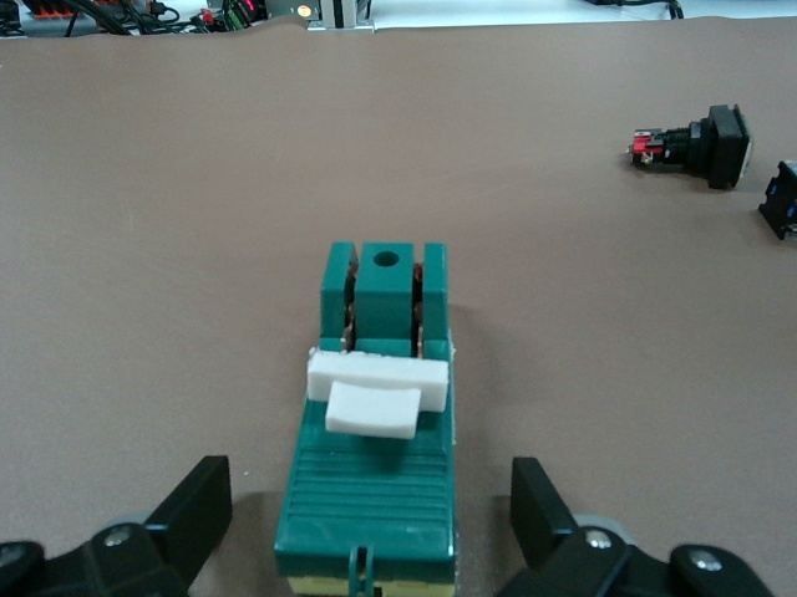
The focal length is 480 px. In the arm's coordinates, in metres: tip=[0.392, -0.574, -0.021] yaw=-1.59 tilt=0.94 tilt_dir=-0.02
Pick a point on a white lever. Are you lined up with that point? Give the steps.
White lever: pixel (372, 394)
Going straight down, the gripper lands at: (372, 486)
Gap right in the picture ≈ 0.004 m
Gap up in the picture ≈ -0.003 m
Picture right, in the arm's axes = (cos(yaw), sin(yaw)) = (cos(-1.59), sin(-1.59)) = (-0.019, -1.000)
Picture up, in the arm's axes = (-sin(yaw), cos(yaw)) = (1.000, -0.019)
Move = gap right × picture right + gap up × picture up = 0.004 × (-0.019, -1.000) + (-0.003) × (1.000, -0.019) = (-0.003, -0.004) m
Goal = tip + move = (0.392, -0.574) + (-0.003, -0.004) = (0.389, -0.578) m
Distance to move = √((-0.003)² + (-0.004)²) = 0.005 m
Lined up (within 0.02 m)? 0.005 < 0.02, so yes
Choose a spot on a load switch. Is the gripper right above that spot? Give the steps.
Load switch: pixel (374, 430)
Going straight down, the gripper lands at: (372, 486)
Gap right in the picture ≈ 0.004 m
Gap up in the picture ≈ -0.014 m (measured parallel to the ground, though from here the point appears above the landing spot)
Picture right, in the arm's axes = (cos(yaw), sin(yaw)) = (cos(-1.59), sin(-1.59)) = (-0.019, -1.000)
Picture up, in the arm's axes = (-sin(yaw), cos(yaw)) = (1.000, -0.019)
Move = gap right × picture right + gap up × picture up = 0.004 × (-0.019, -1.000) + (-0.014) × (1.000, -0.019) = (-0.014, -0.004) m
Goal = tip + move = (0.392, -0.574) + (-0.014, -0.004) = (0.378, -0.578) m
Distance to move = √((-0.014)² + (-0.004)²) = 0.015 m
Lined up (within 0.02 m)? 0.015 < 0.02, so yes
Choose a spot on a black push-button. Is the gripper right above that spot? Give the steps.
Black push-button: pixel (699, 147)
Going straight down, the gripper lands at: (372, 486)
Gap right in the picture ≈ 0.195 m
Gap up in the picture ≈ 0.197 m
Picture right, in the arm's axes = (cos(yaw), sin(yaw)) = (cos(-1.59), sin(-1.59)) = (-0.019, -1.000)
Picture up, in the arm's axes = (-sin(yaw), cos(yaw)) = (1.000, -0.019)
Move = gap right × picture right + gap up × picture up = 0.195 × (-0.019, -1.000) + 0.197 × (1.000, -0.019) = (0.193, -0.199) m
Goal = tip + move = (0.392, -0.574) + (0.193, -0.199) = (0.585, -0.773) m
Distance to move = √(0.193² + (-0.199)²) = 0.277 m
Lined up (within 0.02 m)? 0.277 ≥ 0.02, so no
